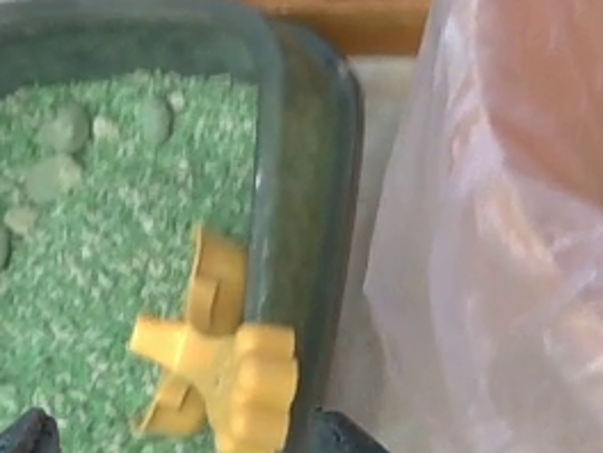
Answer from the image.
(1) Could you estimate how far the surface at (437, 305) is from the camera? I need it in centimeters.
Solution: About 23.1 centimeters.
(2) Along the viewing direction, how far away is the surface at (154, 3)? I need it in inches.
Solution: Depth: 16.4 inches.
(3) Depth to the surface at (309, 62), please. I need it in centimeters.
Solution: 40.6 centimeters, roughly.
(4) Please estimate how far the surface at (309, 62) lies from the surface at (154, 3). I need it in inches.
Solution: About 3.1 inches apart.
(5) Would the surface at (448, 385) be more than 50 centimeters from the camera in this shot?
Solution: no
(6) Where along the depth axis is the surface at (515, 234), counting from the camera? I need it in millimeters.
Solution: 195 millimeters, roughly.
